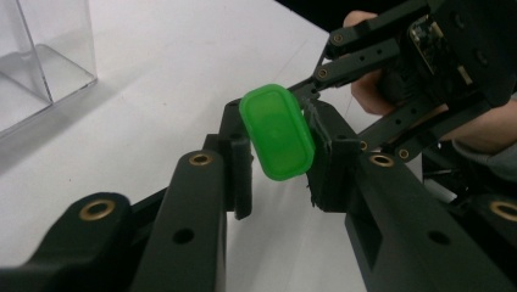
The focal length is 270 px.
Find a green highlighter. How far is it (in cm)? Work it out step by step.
Pixel: (277, 128)
Opposite edges: (261, 88), (295, 174)
Size in the image = sqrt((295 - 261)^2 + (174 - 88)^2) = 92 px
Real size: about 3.0 cm
Distance from the camera = focal length * real size / size in the image = 270 * 3.0 / 92 = 8.8 cm
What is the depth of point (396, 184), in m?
0.067
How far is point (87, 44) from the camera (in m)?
0.185
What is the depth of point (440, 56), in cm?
14.1
